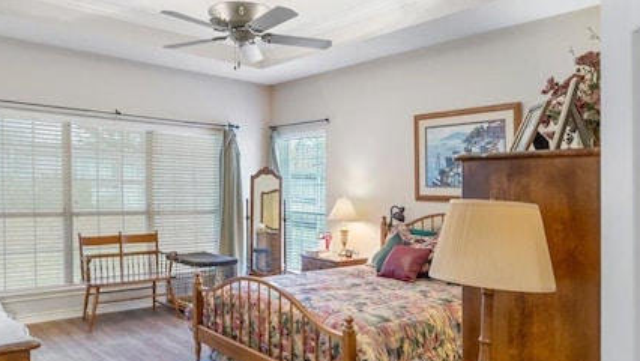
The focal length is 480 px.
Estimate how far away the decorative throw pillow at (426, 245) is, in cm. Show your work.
Endpoints: (438, 232), (425, 276)
Real size ≈ 38.8 cm
Size in the image = √((438 - 425)² + (276 - 232)²) = 46 px
Depth = focal length × real size / size in the image = 480 × 38.8 / 46 = 404.9 cm
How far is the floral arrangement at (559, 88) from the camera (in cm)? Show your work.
Endpoints: (597, 50), (595, 144)
Real size ≈ 27.8 cm
Size in the image = √((597 - 595)² + (144 - 50)²) = 94 px
Depth = focal length × real size / size in the image = 480 × 27.8 / 94 = 142.0 cm
